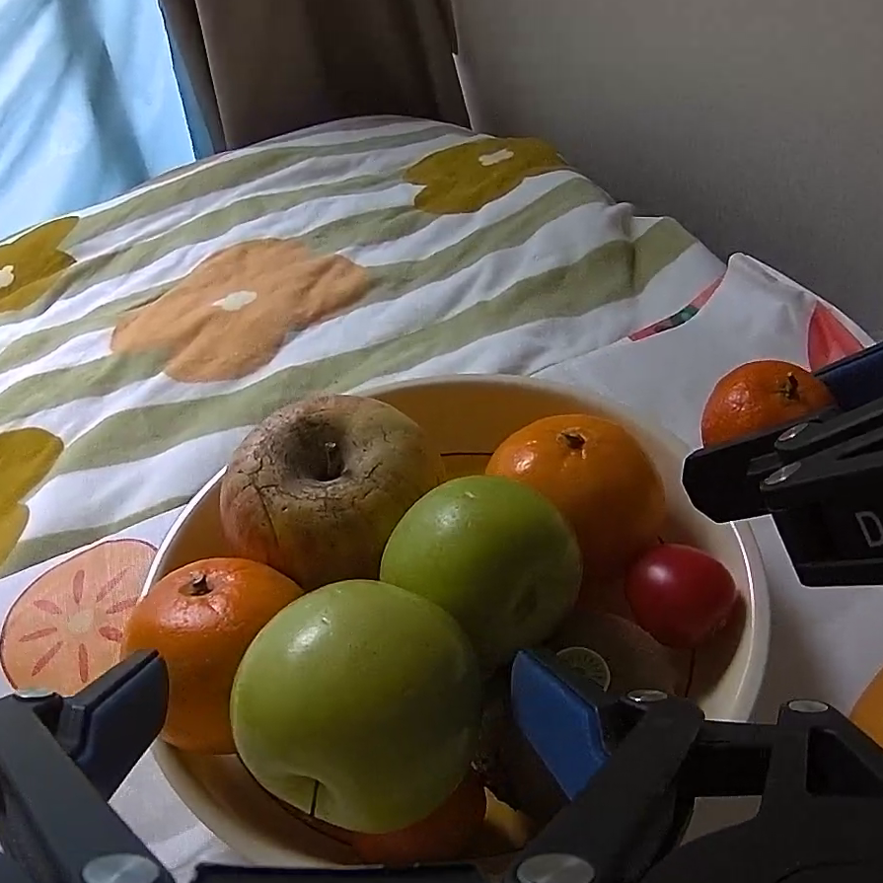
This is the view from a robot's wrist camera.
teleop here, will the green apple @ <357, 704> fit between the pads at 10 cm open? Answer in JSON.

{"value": true}

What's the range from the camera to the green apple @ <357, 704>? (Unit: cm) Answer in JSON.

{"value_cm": 14}

